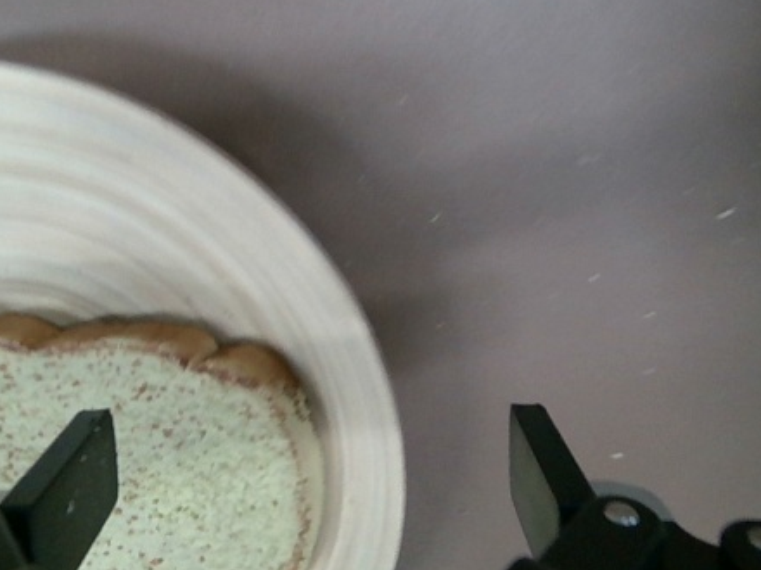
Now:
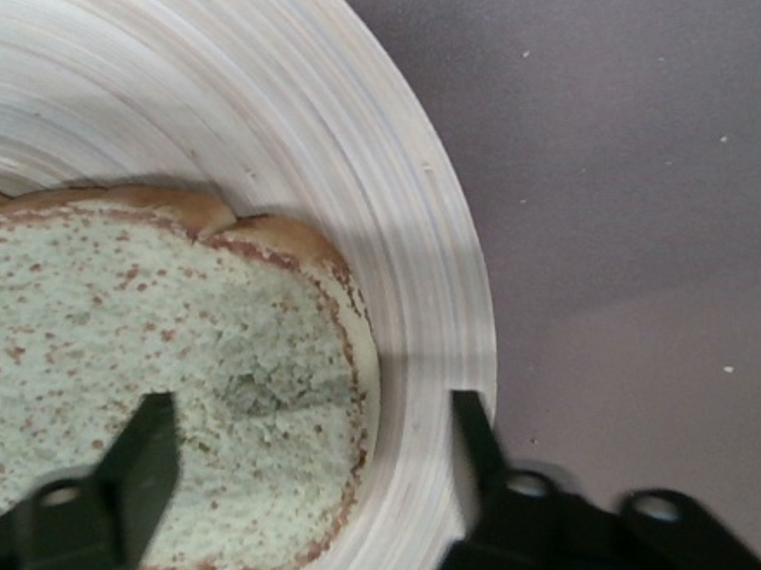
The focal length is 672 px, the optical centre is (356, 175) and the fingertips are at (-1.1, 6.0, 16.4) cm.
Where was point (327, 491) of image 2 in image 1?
[282, 550]
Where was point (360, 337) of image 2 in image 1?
[303, 436]
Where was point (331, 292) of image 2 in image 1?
[280, 405]
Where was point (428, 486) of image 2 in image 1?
[361, 548]
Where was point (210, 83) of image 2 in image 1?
[197, 255]
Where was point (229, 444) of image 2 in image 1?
[212, 513]
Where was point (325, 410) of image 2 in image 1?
[279, 489]
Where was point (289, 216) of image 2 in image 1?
[255, 344]
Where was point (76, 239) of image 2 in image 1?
[105, 364]
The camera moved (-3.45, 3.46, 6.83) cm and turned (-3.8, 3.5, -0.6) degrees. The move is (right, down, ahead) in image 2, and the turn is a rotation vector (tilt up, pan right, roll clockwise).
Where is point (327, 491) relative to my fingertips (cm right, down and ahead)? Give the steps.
Same point in image 1: (282, 550)
Lens distortion: small
With the camera's turn undone = (282, 550) rotated by (3.8, -3.5, 0.6) degrees = (240, 495)
Shift in x = 240 − 327 = -87 px
Pixels from centre = 240 − 356 = -116 px
Depth = (focal length × move right − pixels from centre × move ahead) / shift = (672 × (-3.45) − (-116) × 6.83) / (-87) = (-2318.4 − (-792.28)) / (-87) = -1526.12 / (-87) = 17.5 cm
Right of the camera = (x − centre x) × depth / focal length = (327 − 356) × 17.5 / 672 = -0.8 cm
Down from the camera = (y − centre y) × depth / focal length = (491 − 175) × 17.5 / 672 = 8.2 cm
From the fingertips = (right, down, depth) − fingertips = (-0.8, 8.2, 17.5) − (-1.1, 6.0, 16.4) = (0.3, 2.2, 1.1) cm
Would the fingertips close on that exact spot? no
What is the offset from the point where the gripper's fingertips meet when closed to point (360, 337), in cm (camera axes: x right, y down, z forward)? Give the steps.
Same point in image 1: (303, 436)
Lens distortion: small
With the camera's turn undone = (303, 436) rotated by (3.8, -3.5, 0.6) degrees = (261, 387)
Shift in x = 261 − 360 = -99 px
Pixels from centre = 261 − 356 = -95 px
Depth = (focal length × move right − pixels from centre × move ahead) / shift = (672 × (-3.45) − (-95) × 6.83) / (-99) = (-2318.4 − (-648.85)) / (-99) = -1669.55 / (-99) = 16.9 cm
Right of the camera = (x − centre x) × depth / focal length = (360 − 356) × 16.9 / 672 = 0.1 cm
Down from the camera = (y − centre y) × depth / focal length = (337 − 175) × 16.9 / 672 = 4.1 cm
From the fingertips = (right, down, depth) − fingertips = (0.1, 4.1, 16.9) − (-1.1, 6.0, 16.4) = (1.2, -1.9, 0.5) cm
Would the fingertips close on that exact spot? maybe
